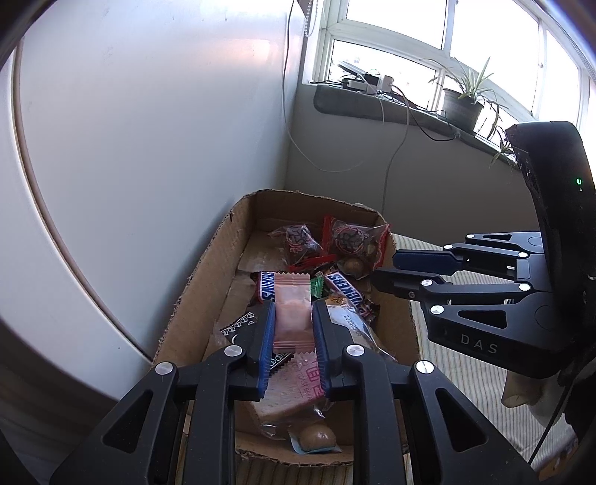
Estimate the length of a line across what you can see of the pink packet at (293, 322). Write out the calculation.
Actual size ≈ 4.6 cm
Edge pixels: (293, 352), (294, 273)
Apparent size = √((294 - 293)² + (352 - 273)²) = 79 px
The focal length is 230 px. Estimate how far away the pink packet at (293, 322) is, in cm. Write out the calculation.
Distance from the camera = focal length · actual size / apparent size = 230 · 4.6 / 79 = 13.4 cm
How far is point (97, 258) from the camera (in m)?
0.080
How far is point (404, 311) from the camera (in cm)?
16.9
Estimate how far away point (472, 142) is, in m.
0.470
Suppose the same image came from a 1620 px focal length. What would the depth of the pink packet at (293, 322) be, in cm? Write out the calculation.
Distance from the camera = focal length · actual size / apparent size = 1620 · 4.6 / 79 = 94.3 cm
